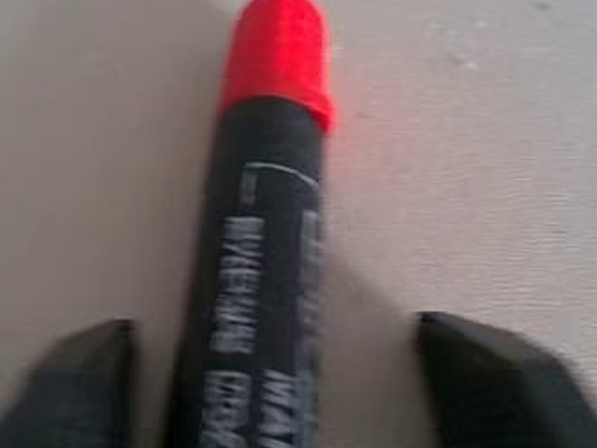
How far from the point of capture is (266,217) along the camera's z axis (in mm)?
92

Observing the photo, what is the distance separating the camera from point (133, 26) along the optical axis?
133 millimetres

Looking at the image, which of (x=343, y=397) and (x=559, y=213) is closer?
(x=343, y=397)

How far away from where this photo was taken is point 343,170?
0.391 feet

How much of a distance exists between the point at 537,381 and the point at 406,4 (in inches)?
3.62

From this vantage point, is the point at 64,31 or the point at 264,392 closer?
the point at 264,392

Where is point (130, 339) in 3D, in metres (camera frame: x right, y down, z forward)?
(-0.022, 0.015, 0.091)

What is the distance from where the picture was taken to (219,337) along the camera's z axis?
0.082 meters

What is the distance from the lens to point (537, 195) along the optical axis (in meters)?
0.122

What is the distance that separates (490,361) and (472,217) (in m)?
0.039

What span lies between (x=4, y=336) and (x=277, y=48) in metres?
0.061

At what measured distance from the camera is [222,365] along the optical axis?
0.079 metres

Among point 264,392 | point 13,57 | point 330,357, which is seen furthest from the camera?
point 13,57

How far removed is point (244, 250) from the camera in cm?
8.9

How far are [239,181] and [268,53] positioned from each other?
0.094ft

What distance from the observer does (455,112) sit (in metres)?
0.130

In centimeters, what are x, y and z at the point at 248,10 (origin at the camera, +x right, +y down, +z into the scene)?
(-0.9, -3.6, 12.4)

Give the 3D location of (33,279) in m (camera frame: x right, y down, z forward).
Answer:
(-0.039, 0.008, 0.101)

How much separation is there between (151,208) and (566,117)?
74 millimetres

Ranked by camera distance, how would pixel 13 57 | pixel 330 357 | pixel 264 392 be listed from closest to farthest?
pixel 264 392 → pixel 330 357 → pixel 13 57

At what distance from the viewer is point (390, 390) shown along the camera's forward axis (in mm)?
100

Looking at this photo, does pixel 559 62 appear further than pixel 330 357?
Yes

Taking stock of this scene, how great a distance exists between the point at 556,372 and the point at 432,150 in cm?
5.6
